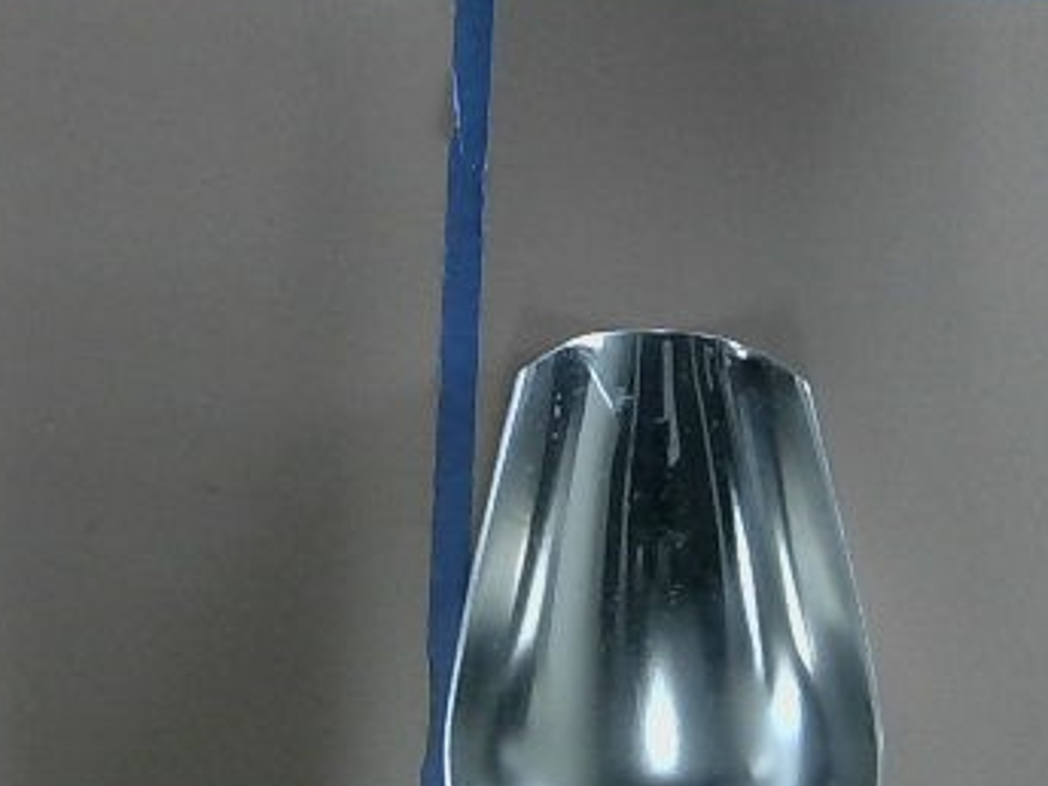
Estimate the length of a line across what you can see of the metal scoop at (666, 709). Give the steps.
Real size ≈ 10.3 cm
Edges: (446, 709), (875, 709)
Size in the image = 875 - 446 = 429 px
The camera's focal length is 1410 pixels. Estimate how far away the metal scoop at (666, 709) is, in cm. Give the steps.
Distance = focal length · real size / size in the image = 1410 · 10.3 / 429 = 33.9 cm
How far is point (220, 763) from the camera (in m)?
0.36
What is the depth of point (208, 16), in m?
0.37
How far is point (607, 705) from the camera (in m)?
0.34
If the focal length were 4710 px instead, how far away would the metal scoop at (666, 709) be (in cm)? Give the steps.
Distance = focal length · real size / size in the image = 4710 · 10.3 / 429 = 113.1 cm
